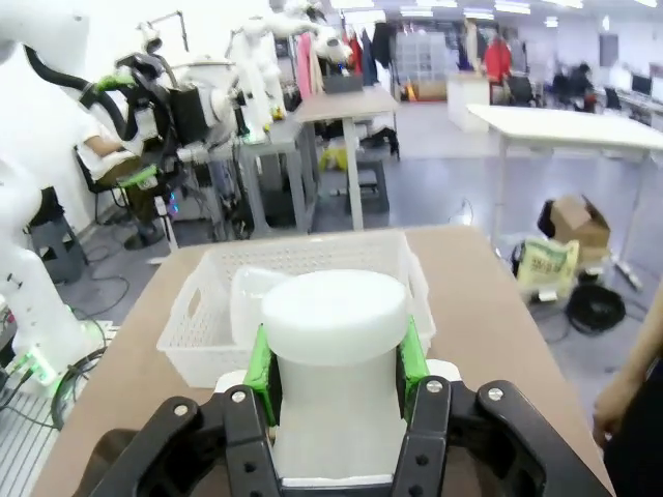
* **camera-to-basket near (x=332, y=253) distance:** 0.52 m
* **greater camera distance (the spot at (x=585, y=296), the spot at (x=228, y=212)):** The spot at (x=228, y=212)
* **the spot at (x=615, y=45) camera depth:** 4.34 m
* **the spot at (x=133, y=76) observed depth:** 0.29 m
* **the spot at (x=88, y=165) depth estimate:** 2.29 m
